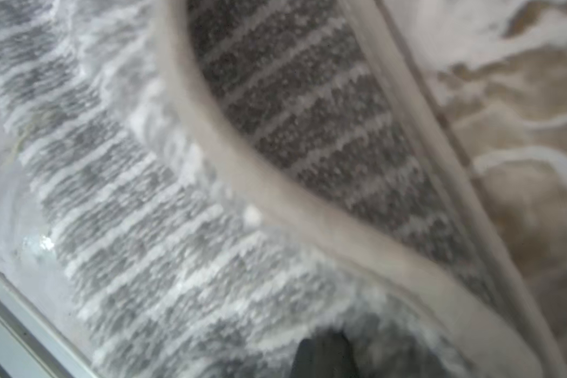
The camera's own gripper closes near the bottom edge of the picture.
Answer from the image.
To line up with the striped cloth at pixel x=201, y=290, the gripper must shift left.
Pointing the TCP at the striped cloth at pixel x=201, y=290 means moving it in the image up.
